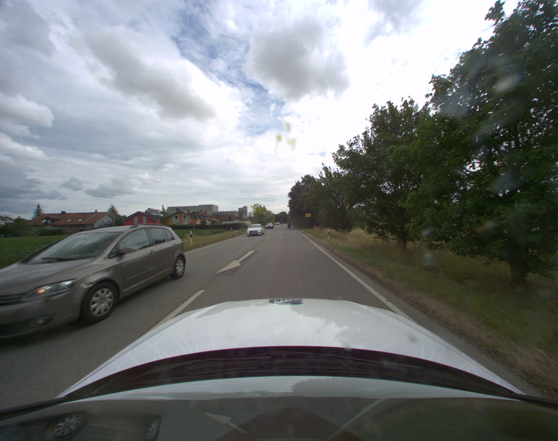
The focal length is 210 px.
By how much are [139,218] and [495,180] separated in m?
73.5

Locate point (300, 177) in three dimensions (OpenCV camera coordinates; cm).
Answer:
(388, -895, 4535)

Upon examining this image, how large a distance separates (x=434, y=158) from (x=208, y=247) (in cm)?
1276

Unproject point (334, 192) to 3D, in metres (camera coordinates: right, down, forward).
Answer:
(4.42, -2.22, 17.77)

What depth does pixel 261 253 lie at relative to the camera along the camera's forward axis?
33.6 feet

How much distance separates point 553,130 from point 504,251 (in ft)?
7.61

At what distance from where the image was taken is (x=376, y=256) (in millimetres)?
7579

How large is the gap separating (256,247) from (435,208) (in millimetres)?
9086

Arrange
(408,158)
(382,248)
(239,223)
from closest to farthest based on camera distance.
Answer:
(408,158), (382,248), (239,223)

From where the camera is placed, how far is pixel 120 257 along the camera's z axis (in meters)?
4.04

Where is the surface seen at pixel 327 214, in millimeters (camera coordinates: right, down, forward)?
(4223, -444, 19671)

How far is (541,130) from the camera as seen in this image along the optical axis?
4.13m

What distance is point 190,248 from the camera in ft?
21.9

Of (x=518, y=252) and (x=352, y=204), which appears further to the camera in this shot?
(x=352, y=204)

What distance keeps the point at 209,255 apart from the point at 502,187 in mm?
10444

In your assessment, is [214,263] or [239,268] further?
[214,263]

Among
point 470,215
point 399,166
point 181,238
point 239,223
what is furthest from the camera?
point 239,223

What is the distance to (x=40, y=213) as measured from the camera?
210 feet

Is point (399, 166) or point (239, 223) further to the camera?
point (239, 223)

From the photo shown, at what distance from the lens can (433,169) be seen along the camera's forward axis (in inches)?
207

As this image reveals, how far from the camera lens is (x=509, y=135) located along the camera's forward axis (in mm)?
4342

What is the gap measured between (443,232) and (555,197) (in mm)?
2036

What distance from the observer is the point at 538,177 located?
362 centimetres
